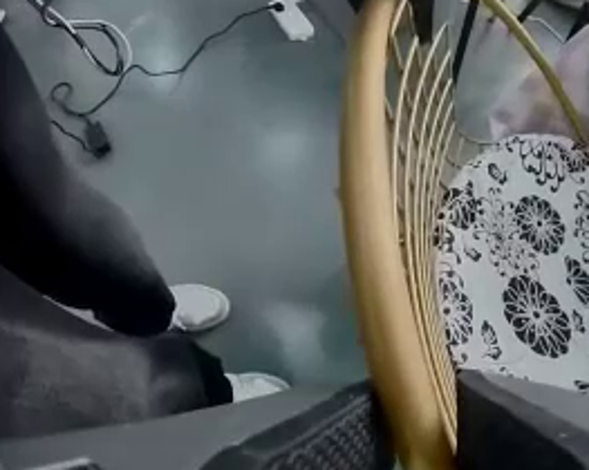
closest to lens, point (x=173, y=233) or point (x=377, y=437): point (x=377, y=437)
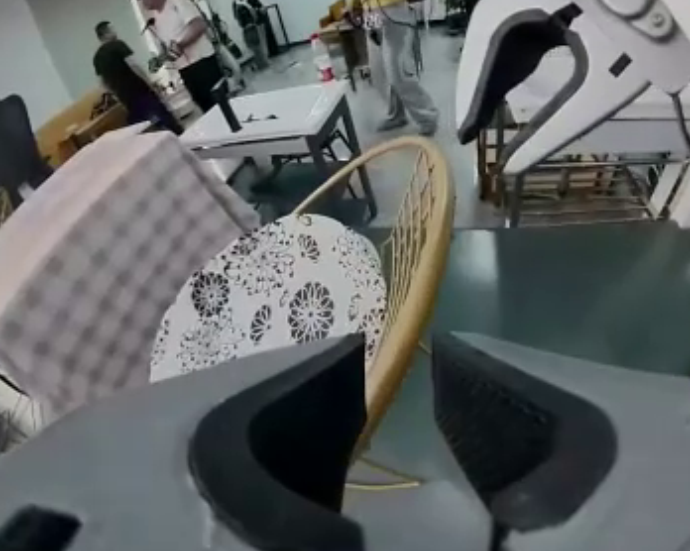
closest to lens, point (x=407, y=161) or point (x=185, y=179): point (x=185, y=179)
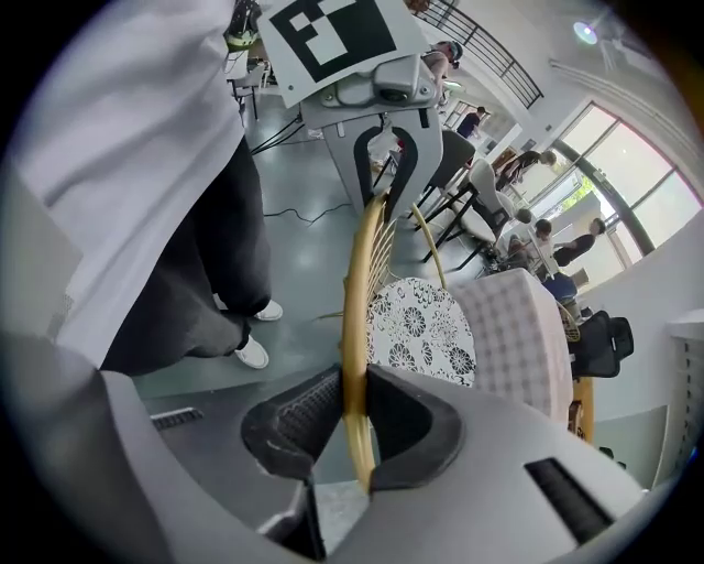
closest to lens, point (x=435, y=205) or point (x=363, y=240): point (x=363, y=240)
